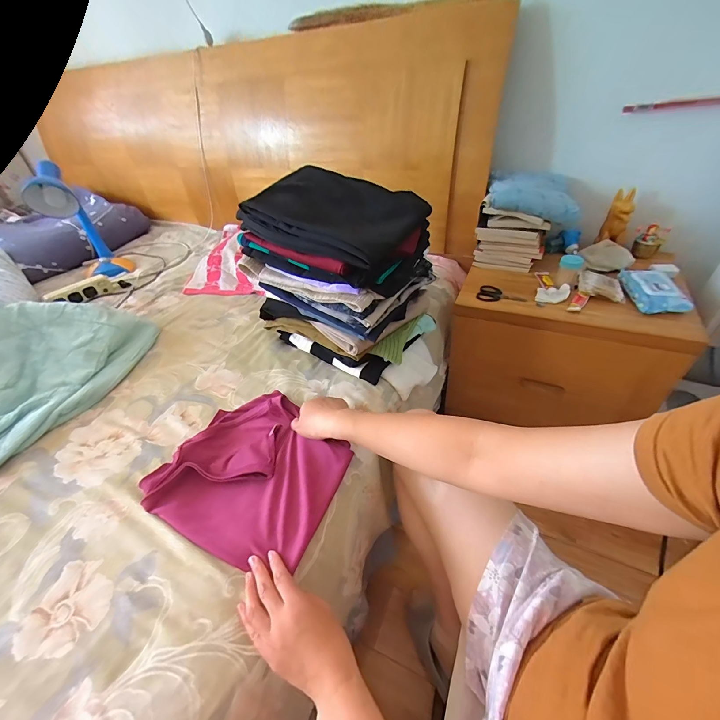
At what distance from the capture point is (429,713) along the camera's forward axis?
0.652m

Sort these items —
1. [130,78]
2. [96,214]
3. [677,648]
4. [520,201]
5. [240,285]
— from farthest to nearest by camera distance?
[96,214] → [130,78] → [240,285] → [520,201] → [677,648]

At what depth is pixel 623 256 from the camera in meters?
0.855

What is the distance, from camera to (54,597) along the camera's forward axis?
0.441m

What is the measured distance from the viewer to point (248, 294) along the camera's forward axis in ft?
3.332

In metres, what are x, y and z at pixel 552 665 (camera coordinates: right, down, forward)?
(0.182, 0.289, 0.321)

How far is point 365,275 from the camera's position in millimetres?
548

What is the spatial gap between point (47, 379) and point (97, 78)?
1.260 m

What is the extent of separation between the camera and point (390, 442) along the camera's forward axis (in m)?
0.456

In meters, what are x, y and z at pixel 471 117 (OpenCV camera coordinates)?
(0.266, -0.575, 0.809)

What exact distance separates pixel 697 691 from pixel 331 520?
0.399 m

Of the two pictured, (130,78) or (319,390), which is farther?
(130,78)

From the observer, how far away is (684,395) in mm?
1031

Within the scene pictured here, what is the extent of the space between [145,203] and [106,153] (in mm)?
230

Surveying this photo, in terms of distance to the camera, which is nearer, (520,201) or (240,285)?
(520,201)

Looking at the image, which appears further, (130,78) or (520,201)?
(130,78)

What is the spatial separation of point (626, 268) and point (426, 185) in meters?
0.546

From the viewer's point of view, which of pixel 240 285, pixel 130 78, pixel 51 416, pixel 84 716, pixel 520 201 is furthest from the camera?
pixel 130 78

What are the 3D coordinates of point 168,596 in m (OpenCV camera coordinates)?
(-0.246, 0.304, 0.434)

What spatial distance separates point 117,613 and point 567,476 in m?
0.544

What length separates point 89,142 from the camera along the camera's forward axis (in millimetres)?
1388

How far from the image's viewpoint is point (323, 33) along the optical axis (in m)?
0.860

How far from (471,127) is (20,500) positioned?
1179 millimetres
